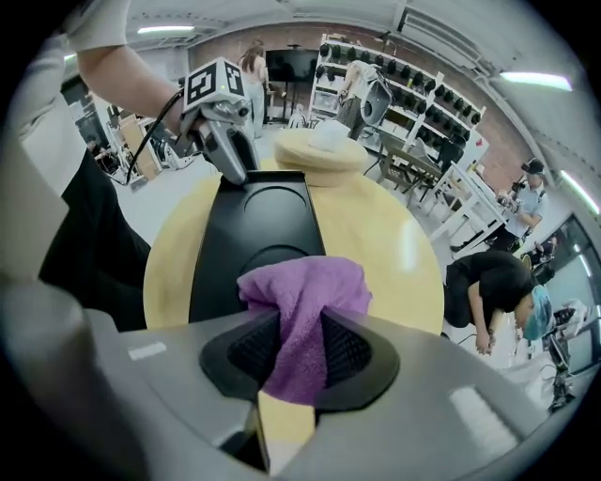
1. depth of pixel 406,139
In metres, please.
approx. 2.080 m
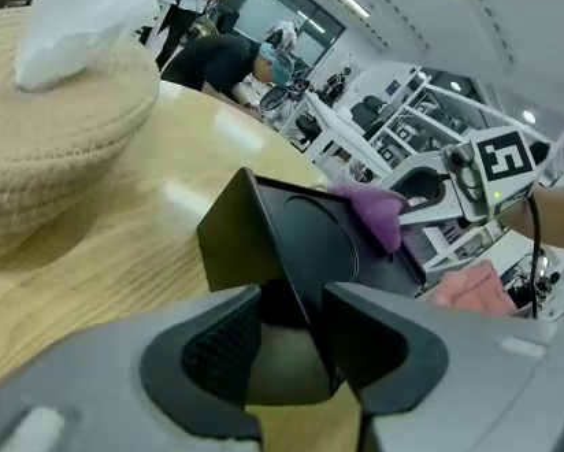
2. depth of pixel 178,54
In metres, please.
approx. 0.893 m
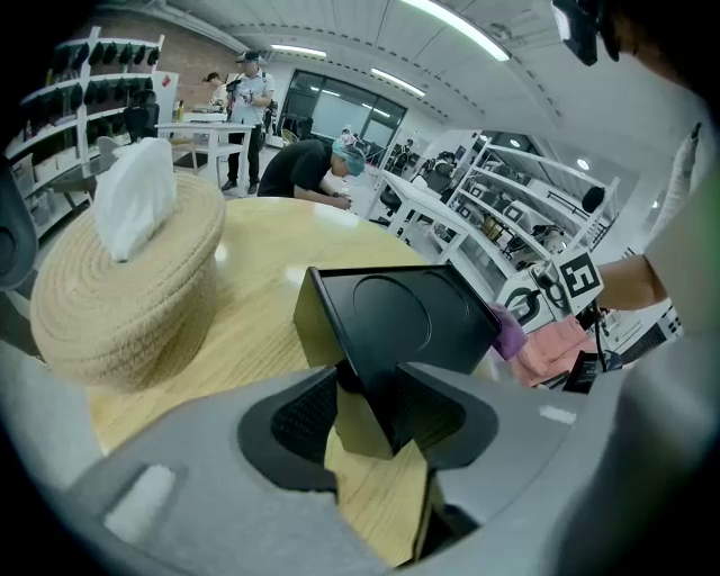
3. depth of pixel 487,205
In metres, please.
approx. 1.893 m
